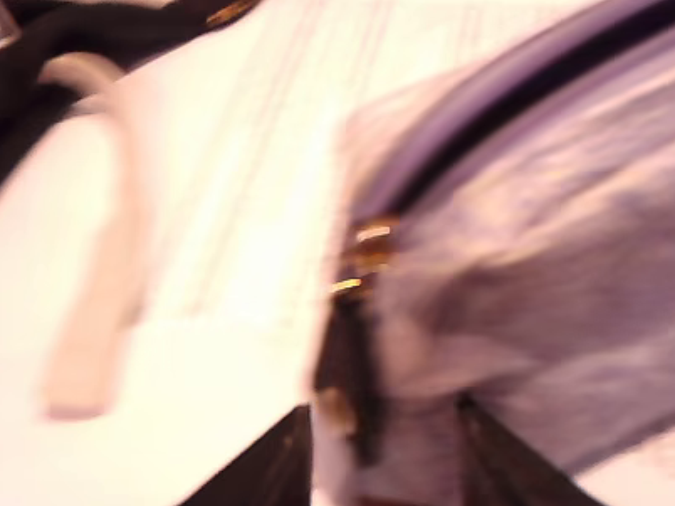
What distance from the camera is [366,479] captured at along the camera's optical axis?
0.494 ft

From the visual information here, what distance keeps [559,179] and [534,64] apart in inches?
0.76

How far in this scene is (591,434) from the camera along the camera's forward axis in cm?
15.3

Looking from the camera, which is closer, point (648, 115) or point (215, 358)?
point (648, 115)

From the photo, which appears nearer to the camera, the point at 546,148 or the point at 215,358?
the point at 546,148

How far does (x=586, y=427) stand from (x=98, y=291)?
4.90 inches

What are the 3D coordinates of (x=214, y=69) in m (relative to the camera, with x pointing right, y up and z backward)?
(-0.043, 0.063, -0.265)

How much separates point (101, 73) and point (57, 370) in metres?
0.102

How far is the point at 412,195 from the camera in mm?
121

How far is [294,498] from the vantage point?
0.112 m

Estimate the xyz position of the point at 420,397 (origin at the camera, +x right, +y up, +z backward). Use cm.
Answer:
(1.4, -2.5, -13.1)

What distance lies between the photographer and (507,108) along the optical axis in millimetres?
120

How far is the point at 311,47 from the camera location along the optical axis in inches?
10.61

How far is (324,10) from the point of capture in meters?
0.285

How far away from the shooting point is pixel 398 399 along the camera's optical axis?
13.1 cm

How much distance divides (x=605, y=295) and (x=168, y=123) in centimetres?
16.3

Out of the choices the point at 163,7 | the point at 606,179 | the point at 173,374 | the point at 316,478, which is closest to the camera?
the point at 606,179

